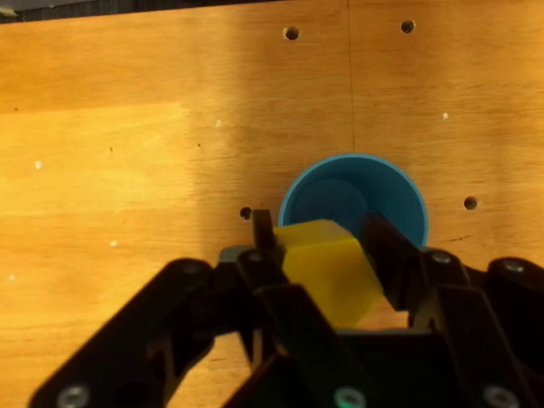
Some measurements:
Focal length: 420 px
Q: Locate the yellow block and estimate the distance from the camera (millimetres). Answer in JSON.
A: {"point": [329, 271], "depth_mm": 144}
